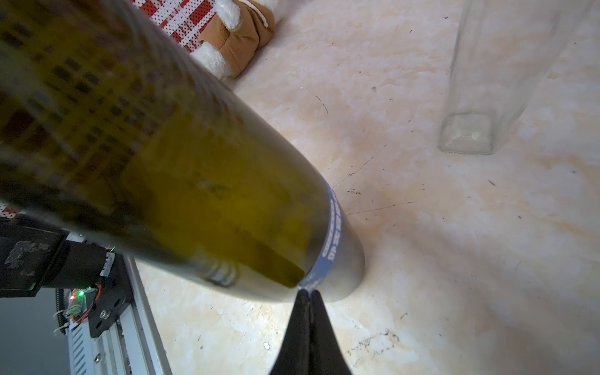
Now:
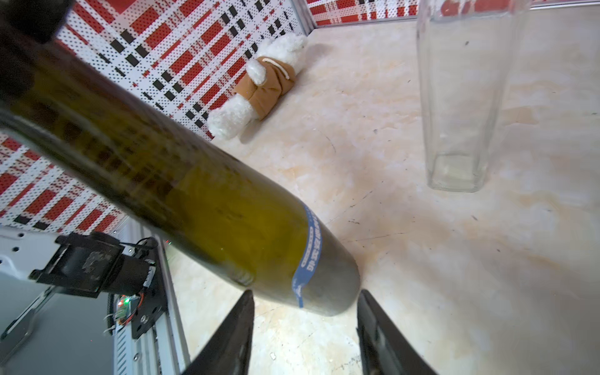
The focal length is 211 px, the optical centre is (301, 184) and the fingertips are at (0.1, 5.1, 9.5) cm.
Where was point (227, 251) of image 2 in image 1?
[199, 241]
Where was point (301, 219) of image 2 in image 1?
[317, 189]
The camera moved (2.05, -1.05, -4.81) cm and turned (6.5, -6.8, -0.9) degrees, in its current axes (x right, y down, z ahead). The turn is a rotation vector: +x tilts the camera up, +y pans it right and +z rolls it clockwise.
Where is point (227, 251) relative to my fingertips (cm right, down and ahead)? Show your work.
Match in image 1: (199, 241)
Lens distortion: small, but non-square pixels can throw off triangulation
Estimated depth ≈ 11.1 cm
Right of the camera ≈ -4.0 cm
Down from the camera ≈ 3.3 cm
From the fingertips = (right, down, depth) - fingertips = (-4.0, 3.3, 11.1) - (0.1, 5.1, 9.5) = (-4.1, -1.8, 1.6) cm
Between the fingers? no
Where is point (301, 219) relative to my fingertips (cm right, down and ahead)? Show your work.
Match in image 1: (317, 189)
Lens distortion: small
Corrected for the turn = (317, 189) rotated by (-6.5, 6.8, 0.9) degrees = (343, 214)
Shift in x = 343 - 301 = 42 px
Pixels from centre = 343 - 301 = 42 px
Depth = (focal length * move right - pixels from centre * move ahead) / shift = (211 * 2.05 - 42 * (-4.81)) / 42 = (432.55 - (-202.02)) / 42 = 634.57 / 42 = 15.1 cm
Right of the camera = (x - centre x) * depth / focal length = (301 - 301) * 15.1 / 211 = 0.0 cm
Down from the camera = (y - centre y) * depth / focal length = (219 - 184) * 15.1 / 211 = 2.5 cm
From the fingertips = (right, down, depth) - fingertips = (0.0, 2.5, 15.1) - (0.1, 5.1, 9.5) = (-0.1, -2.6, 5.6) cm
Between the fingers? no
